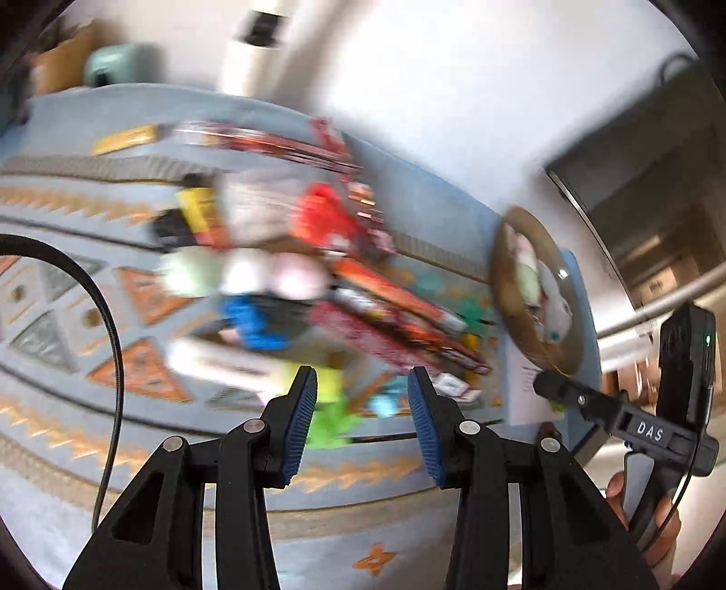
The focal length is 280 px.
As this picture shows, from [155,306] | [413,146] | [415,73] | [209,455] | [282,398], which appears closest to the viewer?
[209,455]

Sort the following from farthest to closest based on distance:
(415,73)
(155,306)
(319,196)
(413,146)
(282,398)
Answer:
(413,146) → (415,73) → (319,196) → (155,306) → (282,398)

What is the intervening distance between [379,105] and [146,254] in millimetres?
303

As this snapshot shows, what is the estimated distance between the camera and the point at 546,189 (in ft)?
1.262

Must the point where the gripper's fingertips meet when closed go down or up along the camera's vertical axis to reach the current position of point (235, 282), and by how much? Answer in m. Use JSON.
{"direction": "up", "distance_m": 0.047}

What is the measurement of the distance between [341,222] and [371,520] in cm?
25.1

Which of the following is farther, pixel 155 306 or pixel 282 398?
pixel 155 306

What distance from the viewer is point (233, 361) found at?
163 millimetres

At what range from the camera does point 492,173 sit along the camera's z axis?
1.233 ft

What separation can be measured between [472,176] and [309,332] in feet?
1.171

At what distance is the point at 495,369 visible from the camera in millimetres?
314

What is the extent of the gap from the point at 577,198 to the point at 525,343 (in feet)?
0.690

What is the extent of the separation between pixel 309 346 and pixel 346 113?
0.286 m

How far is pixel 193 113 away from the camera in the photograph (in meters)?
0.186

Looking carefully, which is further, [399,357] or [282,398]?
[399,357]

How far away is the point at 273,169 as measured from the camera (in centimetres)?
20.9

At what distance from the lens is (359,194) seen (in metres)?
0.245

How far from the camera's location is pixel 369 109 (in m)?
0.289

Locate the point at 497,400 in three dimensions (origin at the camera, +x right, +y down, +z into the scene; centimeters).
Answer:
(16.9, 12.0, 30.0)

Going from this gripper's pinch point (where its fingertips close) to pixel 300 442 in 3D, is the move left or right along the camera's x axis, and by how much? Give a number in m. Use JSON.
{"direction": "left", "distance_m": 0.019}

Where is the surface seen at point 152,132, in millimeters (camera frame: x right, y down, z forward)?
(-188, -154, 165)

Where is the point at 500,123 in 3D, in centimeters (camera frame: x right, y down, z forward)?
(18.9, -24.2, 28.5)

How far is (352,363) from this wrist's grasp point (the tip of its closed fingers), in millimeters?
97

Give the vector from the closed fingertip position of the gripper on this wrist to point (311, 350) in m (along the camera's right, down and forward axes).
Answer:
(-0.037, 0.002, 0.082)

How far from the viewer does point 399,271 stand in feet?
0.930

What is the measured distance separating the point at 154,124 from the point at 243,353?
241 millimetres

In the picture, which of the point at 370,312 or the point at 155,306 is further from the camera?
the point at 370,312
